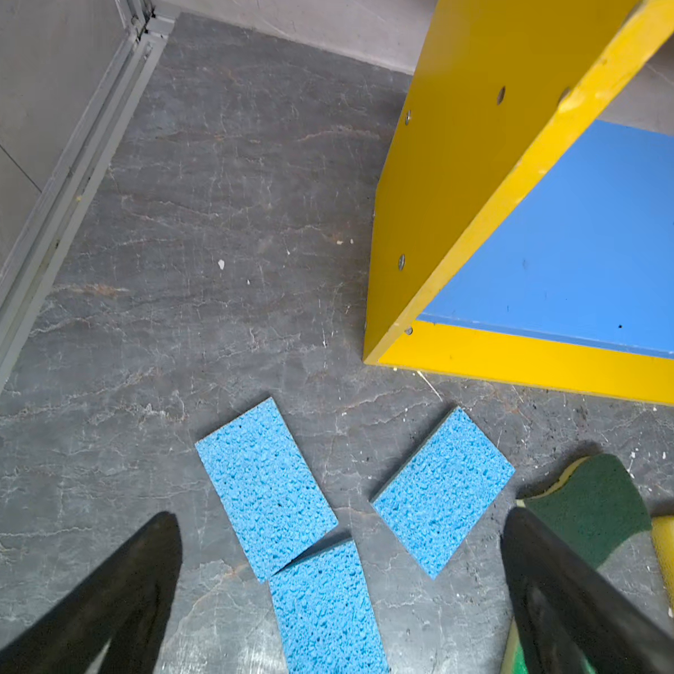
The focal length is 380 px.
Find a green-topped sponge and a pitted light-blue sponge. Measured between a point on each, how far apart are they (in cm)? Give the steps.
Green-topped sponge: pixel (593, 509), depth: about 34.7 cm
Pitted light-blue sponge: pixel (440, 495), depth: about 34.0 cm
Offset in the image plane: about 14.4 cm
Depth offset = 34.7 - 34.0 = 0.7 cm
Total distance = sqrt(offset in the image plane^2 + depth offset^2) = sqrt(14.4^2 + 0.7^2) = 14.4 cm
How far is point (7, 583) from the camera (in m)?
0.292
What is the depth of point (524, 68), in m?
0.131
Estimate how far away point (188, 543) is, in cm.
31.6
